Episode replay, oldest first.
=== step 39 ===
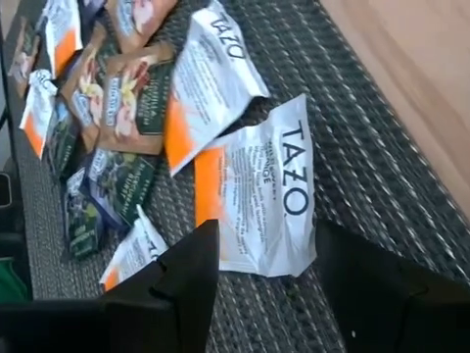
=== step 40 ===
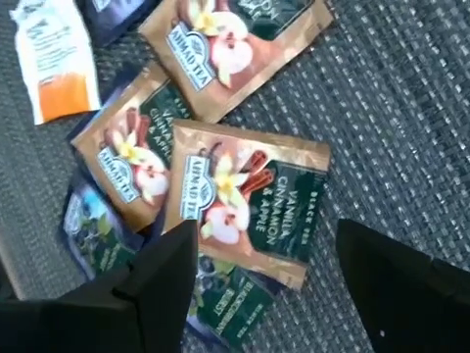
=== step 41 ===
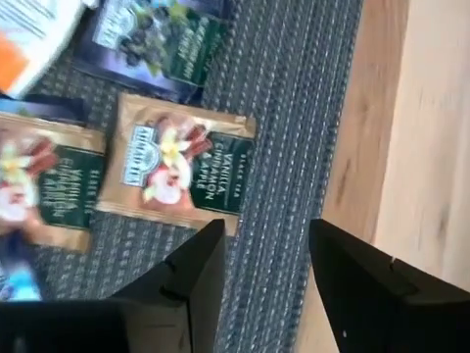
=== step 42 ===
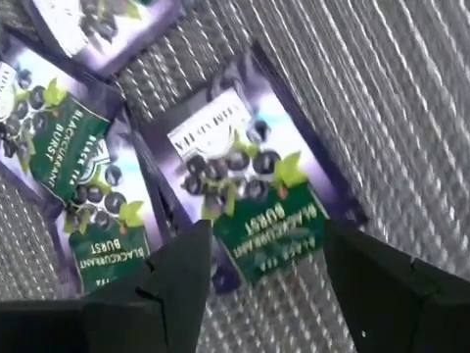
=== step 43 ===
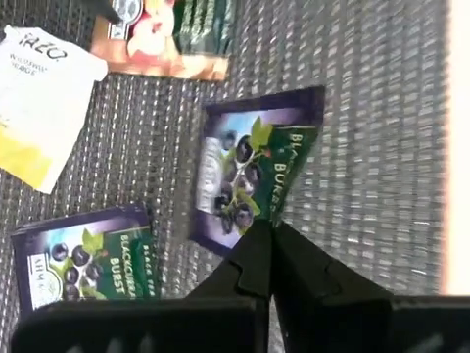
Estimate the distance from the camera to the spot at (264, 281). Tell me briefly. 2.5 inches.
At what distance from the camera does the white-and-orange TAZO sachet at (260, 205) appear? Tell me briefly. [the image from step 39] Close to 5.5 inches.
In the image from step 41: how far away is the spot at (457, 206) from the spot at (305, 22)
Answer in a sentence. My estimate is 5.7 inches.
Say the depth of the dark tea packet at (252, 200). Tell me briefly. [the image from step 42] Estimated at 5.1 inches.
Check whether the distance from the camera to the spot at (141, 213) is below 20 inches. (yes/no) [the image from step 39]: yes
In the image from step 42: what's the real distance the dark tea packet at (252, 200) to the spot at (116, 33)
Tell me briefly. Straight line: 3.7 inches.
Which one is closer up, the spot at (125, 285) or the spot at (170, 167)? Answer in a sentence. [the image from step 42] That's the spot at (125, 285).
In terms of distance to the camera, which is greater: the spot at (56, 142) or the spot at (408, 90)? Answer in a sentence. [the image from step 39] The farther one is the spot at (56, 142).
